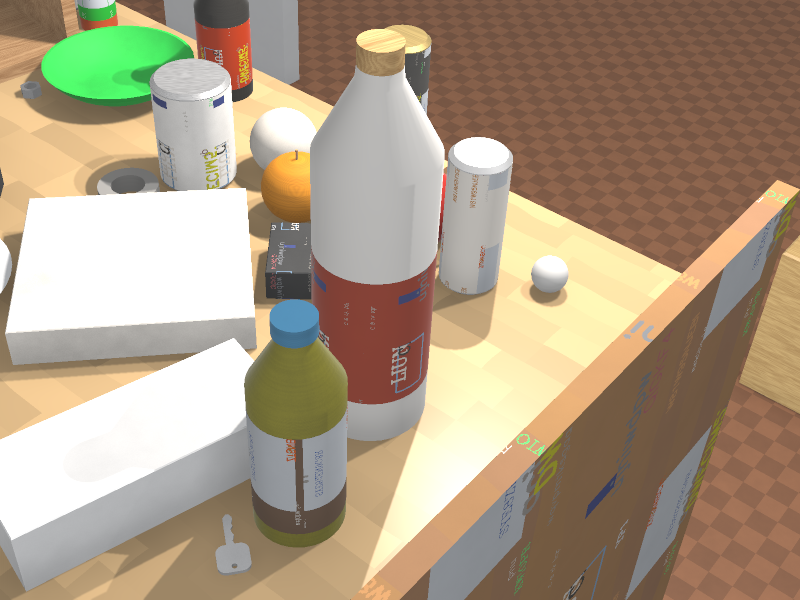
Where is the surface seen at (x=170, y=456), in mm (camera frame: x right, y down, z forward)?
(-155, 106, 752)

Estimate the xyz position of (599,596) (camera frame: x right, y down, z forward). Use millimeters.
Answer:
(179, 266, 999)

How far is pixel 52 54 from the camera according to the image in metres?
1.212

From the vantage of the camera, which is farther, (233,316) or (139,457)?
(233,316)

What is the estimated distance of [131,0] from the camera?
325.8 cm

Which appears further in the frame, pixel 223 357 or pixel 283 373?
pixel 223 357

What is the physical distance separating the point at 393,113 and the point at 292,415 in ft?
0.641

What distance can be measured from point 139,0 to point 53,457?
274.8cm

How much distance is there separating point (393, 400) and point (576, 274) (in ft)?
0.873

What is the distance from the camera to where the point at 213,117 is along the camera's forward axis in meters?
1.025

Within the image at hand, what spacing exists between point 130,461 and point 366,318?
185 mm

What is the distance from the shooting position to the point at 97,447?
75.6 centimetres

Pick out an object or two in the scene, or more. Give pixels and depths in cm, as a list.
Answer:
- box (123, 463): 74.6 cm
- key (232, 553): 75.9 cm

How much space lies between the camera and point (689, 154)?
275.4 cm

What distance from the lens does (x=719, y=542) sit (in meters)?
1.858

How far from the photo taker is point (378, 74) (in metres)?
0.673

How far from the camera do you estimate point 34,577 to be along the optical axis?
729mm

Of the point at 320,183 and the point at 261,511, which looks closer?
the point at 320,183
